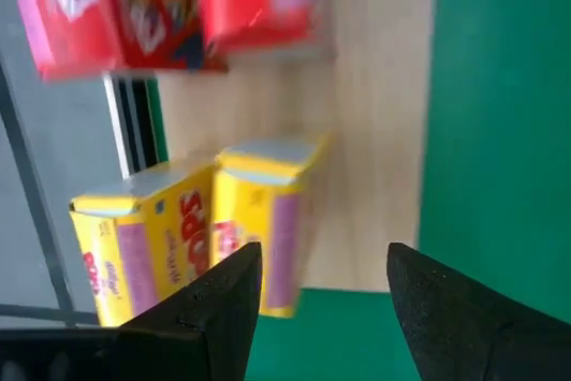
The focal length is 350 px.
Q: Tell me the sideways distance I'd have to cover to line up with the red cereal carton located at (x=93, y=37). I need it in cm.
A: 9.0 cm to the left, approximately.
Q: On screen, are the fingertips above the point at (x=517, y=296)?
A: Yes.
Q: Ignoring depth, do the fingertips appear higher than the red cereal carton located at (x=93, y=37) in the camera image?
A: No.
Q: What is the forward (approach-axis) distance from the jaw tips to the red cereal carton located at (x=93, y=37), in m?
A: The red cereal carton located at (x=93, y=37): 0.053 m.
